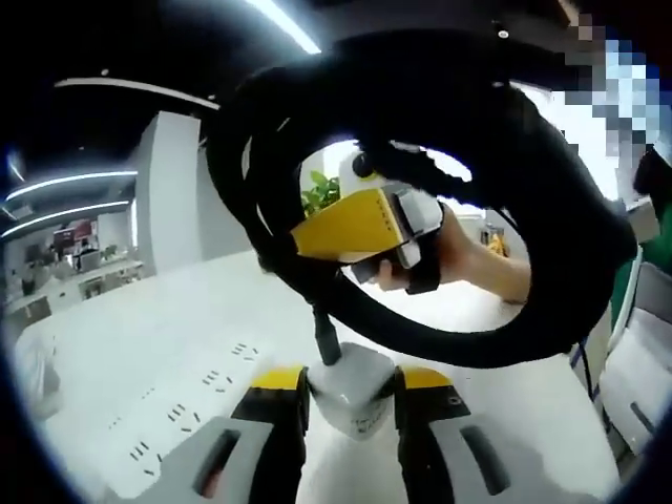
Which has the larger distance to the camera, point (179, 216) or point (320, 384)? point (179, 216)
How far away does point (209, 111) sit from the point where this was shot? Round it. around 7ft
Judging from the image, how far is point (320, 384) from point (179, 216)? Round it. around 9ft
Can you tell if point (224, 370) is closer to the camera than point (231, 239)? yes
camera to point (196, 248) distance pls
Round it. around 7ft
I'm wondering how far point (196, 248) is from point (224, 370). Round it. around 9ft
What's the distance between point (331, 366) and point (231, 239)? Round it. around 11ft
